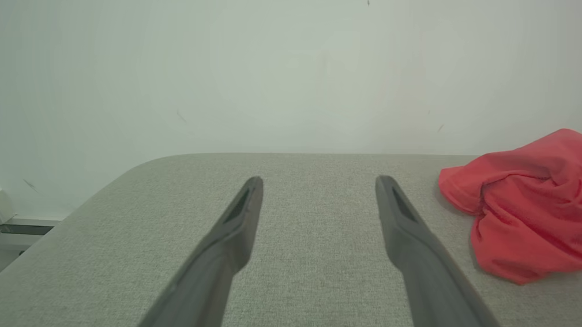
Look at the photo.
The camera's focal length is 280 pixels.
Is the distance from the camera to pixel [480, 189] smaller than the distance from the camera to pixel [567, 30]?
yes
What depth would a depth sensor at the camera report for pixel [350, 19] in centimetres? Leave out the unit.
54.7
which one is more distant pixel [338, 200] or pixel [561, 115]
pixel [561, 115]
